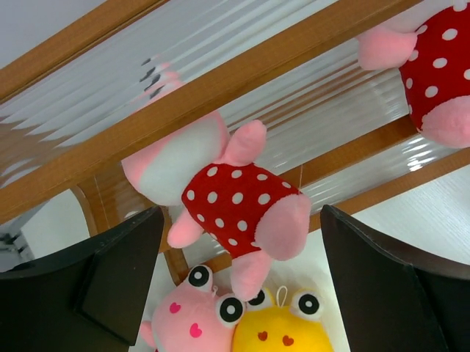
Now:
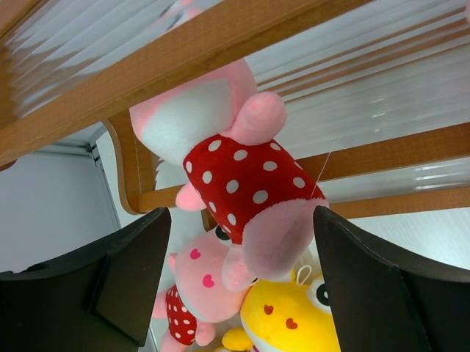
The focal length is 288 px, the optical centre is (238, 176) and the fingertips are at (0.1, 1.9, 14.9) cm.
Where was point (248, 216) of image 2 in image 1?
[258, 216]
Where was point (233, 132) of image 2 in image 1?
[226, 158]
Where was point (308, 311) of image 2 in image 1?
[298, 324]
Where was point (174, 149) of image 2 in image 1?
[173, 184]
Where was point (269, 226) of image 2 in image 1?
[278, 217]
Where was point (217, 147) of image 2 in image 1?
[215, 172]
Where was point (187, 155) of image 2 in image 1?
[187, 186]
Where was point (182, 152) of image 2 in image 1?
[181, 185]
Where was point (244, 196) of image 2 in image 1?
[250, 202]
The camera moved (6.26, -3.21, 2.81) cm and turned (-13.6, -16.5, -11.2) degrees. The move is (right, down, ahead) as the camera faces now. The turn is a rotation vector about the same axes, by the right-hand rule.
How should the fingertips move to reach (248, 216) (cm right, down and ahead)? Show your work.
In image 1: (258, 216)
Lens distortion: small
Without the rotation = (258, 216) rotated by (13.6, 16.5, 11.2) degrees = (343, 159)
Shift in x = 343 - 248 = 95 px
Pixels from centre = 343 - 238 = 105 px
Depth = (focal length * move right - pixels from centre * move ahead) / shift = (288 * 6.26 - 105 * 2.81) / 95 = (1802.88 - 295.05) / 95 = 1507.83 / 95 = 15.9 cm
Right of the camera = (x - centre x) * depth / focal length = (248 - 238) * 15.9 / 288 = 0.6 cm
Down from the camera = (y - centre y) * depth / focal length = (216 - 176) * 15.9 / 288 = 2.2 cm
Offset = (right, down, depth) - fingertips = (0.6, 2.2, 15.9) - (0.1, 1.9, 14.9) = (0.5, 0.3, 1.0) cm
Between the fingers? yes
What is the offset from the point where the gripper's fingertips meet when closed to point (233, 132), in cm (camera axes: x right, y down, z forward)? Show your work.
In image 1: (226, 158)
Lens distortion: small
Without the rotation = (226, 158) rotated by (13.6, 16.5, 11.2) degrees = (323, 92)
Shift in x = 323 - 233 = 90 px
Pixels from centre = 323 - 238 = 85 px
Depth = (focal length * move right - pixels from centre * move ahead) / shift = (288 * 6.26 - 85 * 2.81) / 90 = (1802.88 - 238.85) / 90 = 1564.03 / 90 = 17.4 cm
Right of the camera = (x - centre x) * depth / focal length = (233 - 238) * 17.4 / 288 = -0.3 cm
Down from the camera = (y - centre y) * depth / focal length = (132 - 176) * 17.4 / 288 = -2.7 cm
Offset = (right, down, depth) - fingertips = (-0.3, -2.7, 17.4) - (0.1, 1.9, 14.9) = (-0.4, -4.6, 2.5) cm
Between the fingers? no
